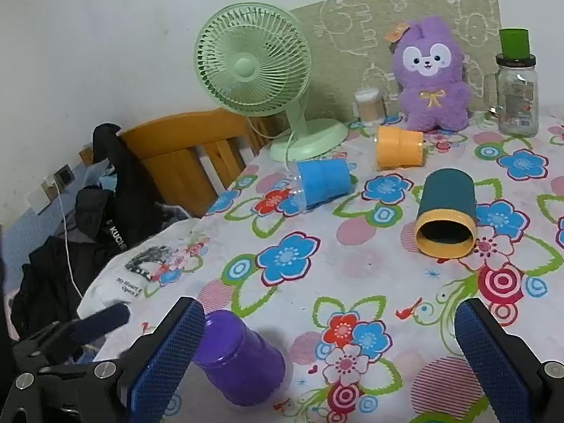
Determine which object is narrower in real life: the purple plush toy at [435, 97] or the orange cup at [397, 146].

The orange cup

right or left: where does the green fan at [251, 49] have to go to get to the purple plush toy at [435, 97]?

Right

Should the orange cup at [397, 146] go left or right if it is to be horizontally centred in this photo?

Left

